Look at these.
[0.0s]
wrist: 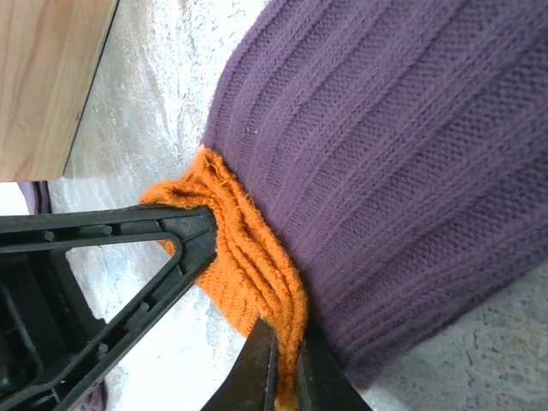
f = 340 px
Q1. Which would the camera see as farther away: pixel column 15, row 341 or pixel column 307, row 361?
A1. pixel column 15, row 341

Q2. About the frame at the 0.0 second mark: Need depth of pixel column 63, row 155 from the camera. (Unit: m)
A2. 0.265

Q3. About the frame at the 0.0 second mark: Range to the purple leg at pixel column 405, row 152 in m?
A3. 0.063

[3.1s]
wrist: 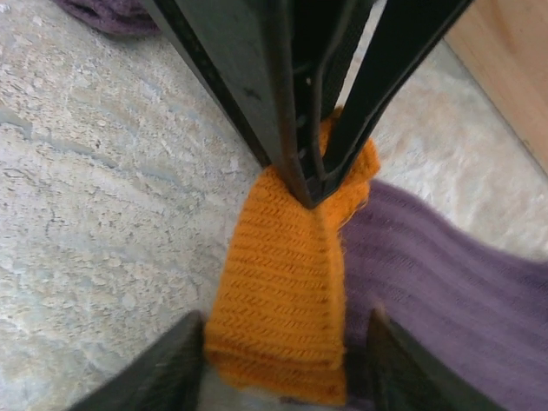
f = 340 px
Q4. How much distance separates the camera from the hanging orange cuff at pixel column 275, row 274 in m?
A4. 0.089

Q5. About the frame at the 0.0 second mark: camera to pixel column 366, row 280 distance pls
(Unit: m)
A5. 0.072

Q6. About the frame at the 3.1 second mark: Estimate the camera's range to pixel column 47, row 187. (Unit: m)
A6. 0.101

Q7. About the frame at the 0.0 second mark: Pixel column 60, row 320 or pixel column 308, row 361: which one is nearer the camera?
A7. pixel column 308, row 361

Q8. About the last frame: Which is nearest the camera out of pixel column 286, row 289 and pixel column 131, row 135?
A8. pixel column 286, row 289

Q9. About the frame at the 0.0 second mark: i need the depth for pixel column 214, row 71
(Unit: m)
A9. 0.119

